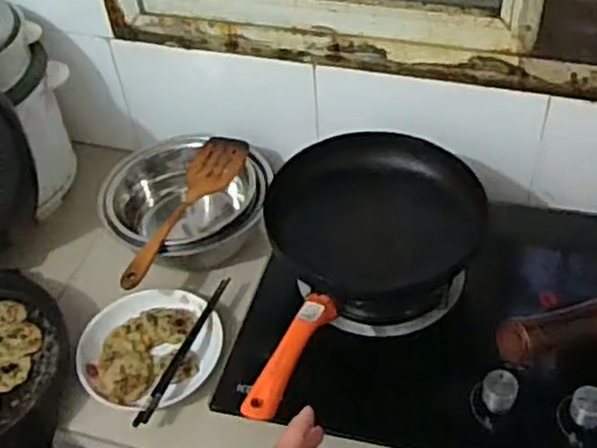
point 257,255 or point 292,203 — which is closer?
point 292,203

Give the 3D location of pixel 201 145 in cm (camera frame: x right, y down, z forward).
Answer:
(-15.1, -12.2, 114.9)

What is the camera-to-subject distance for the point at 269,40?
110.4cm

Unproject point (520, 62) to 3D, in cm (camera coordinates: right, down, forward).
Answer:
(30.2, -22.0, 98.7)

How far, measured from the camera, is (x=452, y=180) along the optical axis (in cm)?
94.7

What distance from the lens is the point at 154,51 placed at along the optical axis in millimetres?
1200

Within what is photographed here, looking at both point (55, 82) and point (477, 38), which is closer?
point (477, 38)

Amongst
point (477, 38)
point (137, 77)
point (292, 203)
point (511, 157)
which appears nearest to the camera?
point (292, 203)

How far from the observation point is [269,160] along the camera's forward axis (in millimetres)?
1151

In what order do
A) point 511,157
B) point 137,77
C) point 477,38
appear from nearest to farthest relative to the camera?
point 477,38 → point 511,157 → point 137,77

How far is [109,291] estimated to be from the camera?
3.795 feet

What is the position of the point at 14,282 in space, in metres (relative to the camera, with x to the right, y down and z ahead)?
(-0.404, 0.083, 1.065)

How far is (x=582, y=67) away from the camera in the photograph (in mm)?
972

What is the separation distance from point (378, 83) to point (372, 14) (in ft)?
0.45

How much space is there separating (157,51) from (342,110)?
31.6 centimetres

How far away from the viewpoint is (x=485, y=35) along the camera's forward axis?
0.99 m

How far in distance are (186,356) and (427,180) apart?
1.284 feet

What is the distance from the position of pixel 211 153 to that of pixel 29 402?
1.439 feet

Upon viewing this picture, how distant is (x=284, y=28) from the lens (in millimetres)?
1086

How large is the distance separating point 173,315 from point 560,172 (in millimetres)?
597

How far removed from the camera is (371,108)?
3.830 ft

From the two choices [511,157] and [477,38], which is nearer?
[477,38]

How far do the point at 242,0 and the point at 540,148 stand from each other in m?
0.49
